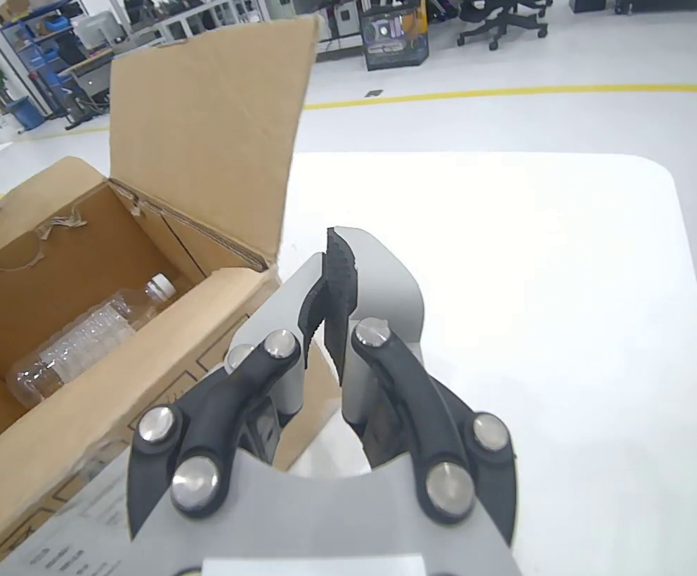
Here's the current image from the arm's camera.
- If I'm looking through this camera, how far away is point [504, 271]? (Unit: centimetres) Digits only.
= 33.4
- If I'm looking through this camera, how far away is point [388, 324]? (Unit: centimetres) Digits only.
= 9.8
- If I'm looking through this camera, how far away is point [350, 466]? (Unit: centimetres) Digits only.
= 25.8
